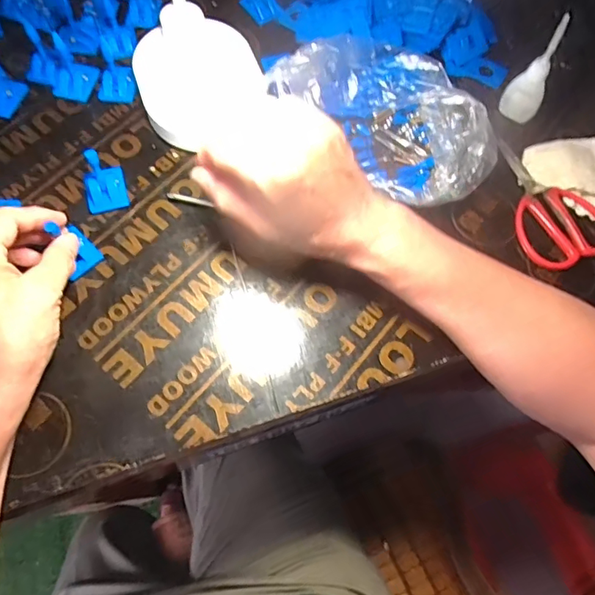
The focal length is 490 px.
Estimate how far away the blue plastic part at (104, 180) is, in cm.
44.0
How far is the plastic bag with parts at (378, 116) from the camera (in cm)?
46.6
